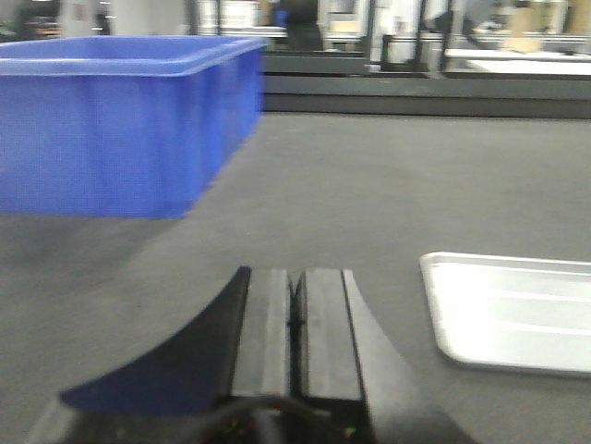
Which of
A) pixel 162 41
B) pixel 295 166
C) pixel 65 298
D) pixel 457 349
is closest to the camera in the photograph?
pixel 457 349

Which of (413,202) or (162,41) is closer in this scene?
(413,202)

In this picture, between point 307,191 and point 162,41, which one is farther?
point 162,41

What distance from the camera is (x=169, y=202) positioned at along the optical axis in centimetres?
50.1

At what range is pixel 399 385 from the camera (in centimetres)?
7.4

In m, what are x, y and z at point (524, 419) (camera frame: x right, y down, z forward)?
(0.136, 0.123, 0.260)

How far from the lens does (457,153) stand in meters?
0.743

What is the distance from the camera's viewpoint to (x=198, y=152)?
1.771ft

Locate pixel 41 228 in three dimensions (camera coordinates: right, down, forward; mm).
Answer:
(-256, 27, 483)

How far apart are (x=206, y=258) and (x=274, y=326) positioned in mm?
344

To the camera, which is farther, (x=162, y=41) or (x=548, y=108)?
(x=548, y=108)

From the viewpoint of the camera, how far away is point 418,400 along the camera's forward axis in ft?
0.229

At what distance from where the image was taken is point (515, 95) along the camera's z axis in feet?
3.163

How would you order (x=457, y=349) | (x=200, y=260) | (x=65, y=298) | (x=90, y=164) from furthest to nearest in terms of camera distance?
(x=90, y=164) → (x=200, y=260) → (x=65, y=298) → (x=457, y=349)

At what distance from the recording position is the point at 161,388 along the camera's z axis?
0.065m

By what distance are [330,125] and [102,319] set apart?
0.655 metres

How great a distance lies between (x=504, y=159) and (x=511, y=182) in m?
0.108

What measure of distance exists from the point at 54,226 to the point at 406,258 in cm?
36.3

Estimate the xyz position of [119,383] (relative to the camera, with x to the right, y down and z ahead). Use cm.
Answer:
(-2.4, 2.6, 6.7)

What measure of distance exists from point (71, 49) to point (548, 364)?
86.2 centimetres

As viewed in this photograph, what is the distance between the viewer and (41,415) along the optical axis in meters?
0.258

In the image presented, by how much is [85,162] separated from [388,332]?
1.146 feet

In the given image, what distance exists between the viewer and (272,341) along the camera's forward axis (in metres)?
0.083
